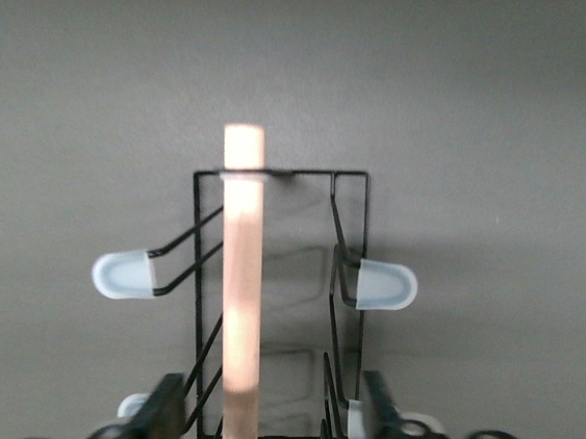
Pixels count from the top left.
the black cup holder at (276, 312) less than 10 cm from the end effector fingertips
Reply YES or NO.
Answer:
NO.
